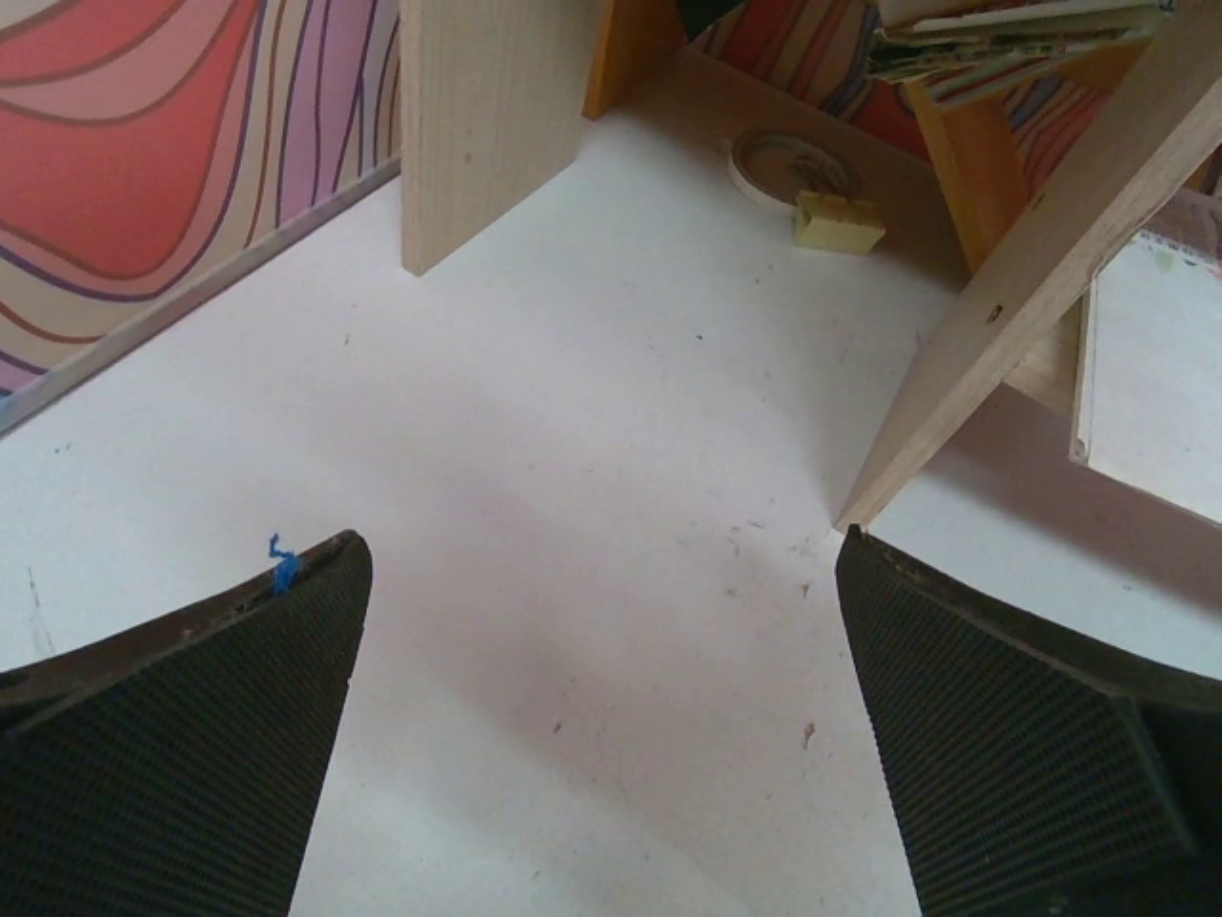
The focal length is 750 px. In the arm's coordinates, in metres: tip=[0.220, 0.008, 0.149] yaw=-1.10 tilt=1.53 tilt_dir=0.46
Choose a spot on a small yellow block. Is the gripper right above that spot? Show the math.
Small yellow block: at (837, 224)
Spot straight below the gripper: (518, 752)
Offset right in the picture ≈ 0.171 m
Offset up in the picture ≈ 0.314 m
Picture right, in the arm's axes = (cos(yaw), sin(yaw)) = (cos(-1.10), sin(-1.10)) = (0.454, -0.891)
Picture up, in the arm's axes = (-sin(yaw), cos(yaw)) = (0.891, 0.454)
Move = offset right × picture right + offset up × picture up = 0.171 × (0.454, -0.891) + 0.314 × (0.891, 0.454) = (0.357, -0.010) m
New position = tip + move = (0.220, 0.008) + (0.357, -0.010) = (0.577, -0.002) m
Distance to move = √(0.357² + (-0.010)²) = 0.357 m
Lined up (within 0.02 m)? 0.357 ≥ 0.02, so no
